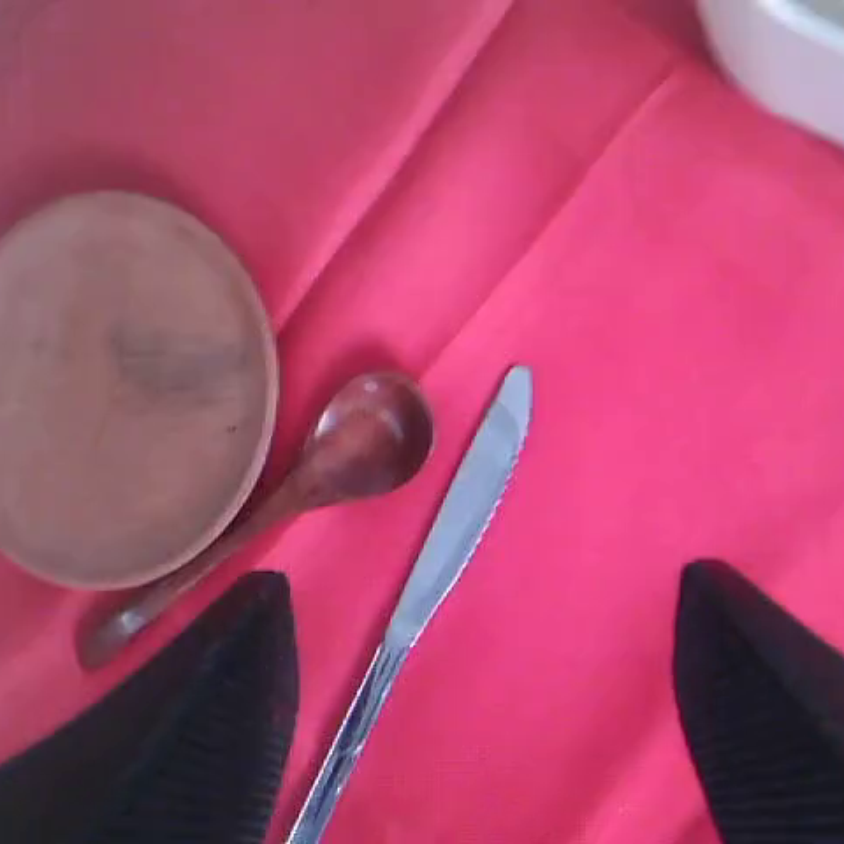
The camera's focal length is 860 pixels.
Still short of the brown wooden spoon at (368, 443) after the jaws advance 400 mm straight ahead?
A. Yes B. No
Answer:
B
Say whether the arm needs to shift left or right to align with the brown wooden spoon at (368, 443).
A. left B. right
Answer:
A
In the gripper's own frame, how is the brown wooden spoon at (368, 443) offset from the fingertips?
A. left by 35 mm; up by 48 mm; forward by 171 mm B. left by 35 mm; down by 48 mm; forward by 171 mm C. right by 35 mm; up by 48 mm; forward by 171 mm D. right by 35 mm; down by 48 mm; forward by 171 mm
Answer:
B
